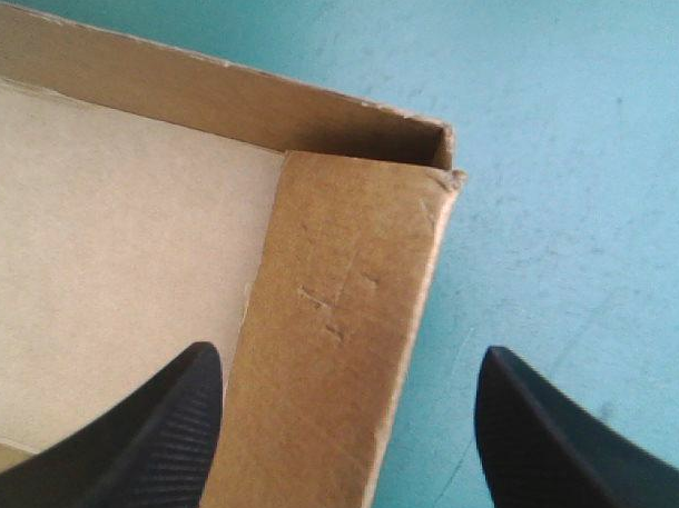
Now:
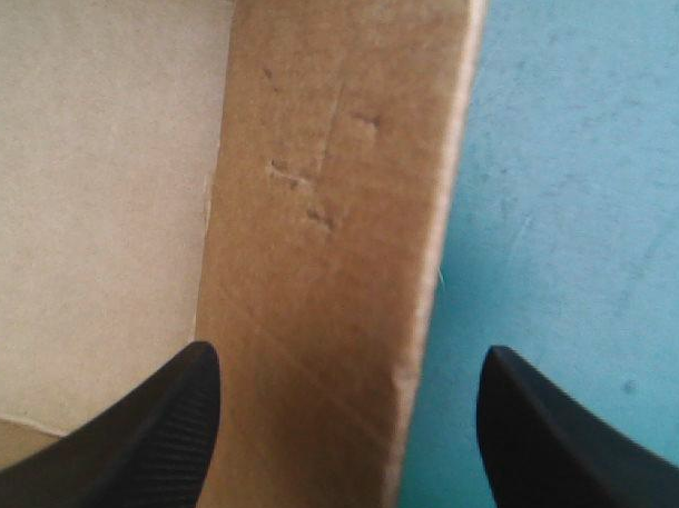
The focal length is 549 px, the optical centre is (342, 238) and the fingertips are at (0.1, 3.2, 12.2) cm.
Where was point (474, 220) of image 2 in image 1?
[434, 327]
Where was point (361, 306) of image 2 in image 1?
[358, 391]
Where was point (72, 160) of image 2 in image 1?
[129, 255]
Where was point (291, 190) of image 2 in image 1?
[315, 309]
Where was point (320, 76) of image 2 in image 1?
[342, 242]
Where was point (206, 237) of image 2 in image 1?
[242, 327]
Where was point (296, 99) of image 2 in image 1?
[324, 251]
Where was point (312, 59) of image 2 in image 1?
[337, 230]
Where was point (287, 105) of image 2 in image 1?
[317, 253]
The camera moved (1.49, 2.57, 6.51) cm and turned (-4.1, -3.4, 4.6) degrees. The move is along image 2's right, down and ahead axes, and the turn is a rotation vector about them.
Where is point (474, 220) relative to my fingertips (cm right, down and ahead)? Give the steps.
Match in image 1: (434, 327)
Lens distortion: small
With the camera's turn undone = (434, 327) rotated by (4.1, 3.4, -4.6) degrees = (472, 279)
Parallax in y = 279 - 220 = 59 px
Pixels from centre = 279 - 238 = 41 px
Depth = (focal length * move down - pixels from centre * move ahead) / parallax = (549 * 2.57 - 41 * 6.51) / 59 = (1410.93 - 266.91) / 59 = 1144.02 / 59 = 19.4 cm
Right of the camera = (x - centre x) * depth / focal length = (474 - 342) * 19.4 / 549 = 4.7 cm
Down from the camera = (y - centre y) * depth / focal length = (220 - 238) * 19.4 / 549 = -0.6 cm
From the fingertips = (right, down, depth) - fingertips = (4.7, -0.6, 19.4) - (0.1, 3.2, 12.2) = (4.6, -3.8, 7.2) cm
Is that point where the fingertips would close? no
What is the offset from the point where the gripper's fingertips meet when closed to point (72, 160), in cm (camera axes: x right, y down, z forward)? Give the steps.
Match in image 1: (129, 255)
Lens distortion: small
With the camera's turn undone = (129, 255) rotated by (4.1, 3.4, -4.6) degrees = (166, 231)
Parallax in x = 166 - 72 = 94 px
Pixels from centre = 166 - 342 = -176 px
Depth = (focal length * move right - pixels from centre * move ahead) / parallax = (549 * 1.49 - (-176) * 6.51) / 94 = (818.01 - (-1145.76)) / 94 = 1963.77 / 94 = 20.9 cm
Right of the camera = (x - centre x) * depth / focal length = (72 - 342) * 20.9 / 549 = -10.3 cm
Down from the camera = (y - centre y) * depth / focal length = (160 - 238) * 20.9 / 549 = -3.0 cm
From the fingertips = (right, down, depth) - fingertips = (-10.3, -3.0, 20.9) - (0.1, 3.2, 12.2) = (-10.4, -6.2, 8.7) cm
Is that point where the fingertips would close? no
